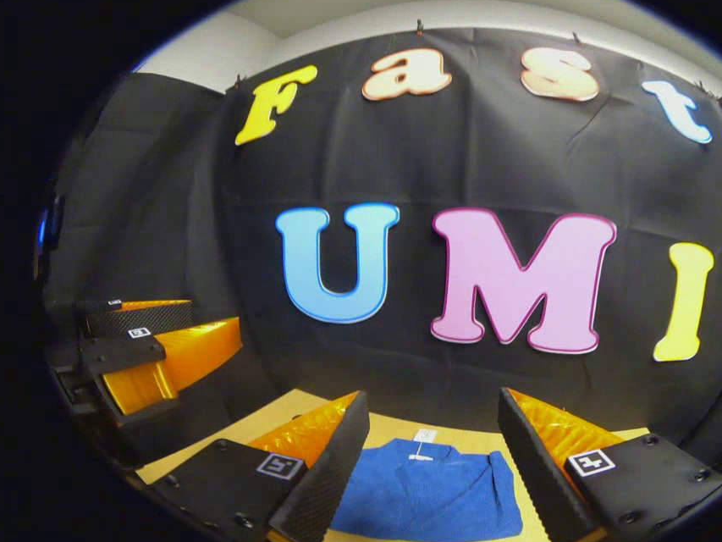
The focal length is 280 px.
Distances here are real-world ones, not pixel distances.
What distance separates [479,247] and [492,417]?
47.6cm

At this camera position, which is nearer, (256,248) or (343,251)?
(343,251)

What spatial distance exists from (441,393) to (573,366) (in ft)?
1.059

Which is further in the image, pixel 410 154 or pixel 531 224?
pixel 410 154

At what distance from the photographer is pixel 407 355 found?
0.592 meters

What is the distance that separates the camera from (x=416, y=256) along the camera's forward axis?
1.809 feet

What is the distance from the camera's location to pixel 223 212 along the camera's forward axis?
2.743 feet

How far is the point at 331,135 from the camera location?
24.46 inches

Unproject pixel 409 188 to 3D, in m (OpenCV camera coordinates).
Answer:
(0.096, -0.202, 0.549)

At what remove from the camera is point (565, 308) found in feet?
1.313

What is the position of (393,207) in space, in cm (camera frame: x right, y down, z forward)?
(6.5, -15.7, 56.7)

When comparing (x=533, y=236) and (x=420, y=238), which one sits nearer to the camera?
(x=533, y=236)

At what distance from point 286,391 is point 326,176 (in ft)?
2.582

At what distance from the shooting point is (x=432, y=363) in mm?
565

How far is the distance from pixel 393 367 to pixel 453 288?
0.900ft

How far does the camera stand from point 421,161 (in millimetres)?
533

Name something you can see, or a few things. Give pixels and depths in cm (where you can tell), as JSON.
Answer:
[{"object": "white paper tag", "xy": [424, 437], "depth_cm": 55.6}, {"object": "garment", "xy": [428, 499]}, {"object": "black cloth wall", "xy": [475, 170], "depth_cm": 47.5}]

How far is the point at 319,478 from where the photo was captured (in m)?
0.065
